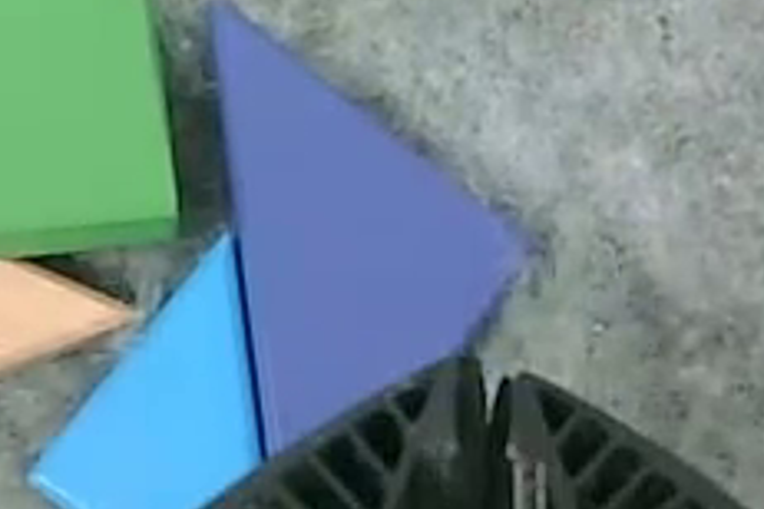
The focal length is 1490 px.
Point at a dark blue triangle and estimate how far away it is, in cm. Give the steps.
Position in the image: (375, 269)
Endpoints: (237, 229), (470, 197)
Span in the image = sqrt((470 - 237)^2 + (229 - 197)^2) = 235 px
True span ≈ 2.7 cm
Depth = focal length * true span / span in the image = 1490 * 2.7 / 235 = 17.1 cm
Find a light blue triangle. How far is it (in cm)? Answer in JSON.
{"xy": [160, 437], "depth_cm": 16.2}
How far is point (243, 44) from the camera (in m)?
0.175
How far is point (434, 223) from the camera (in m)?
0.174
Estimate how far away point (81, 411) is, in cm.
16.1
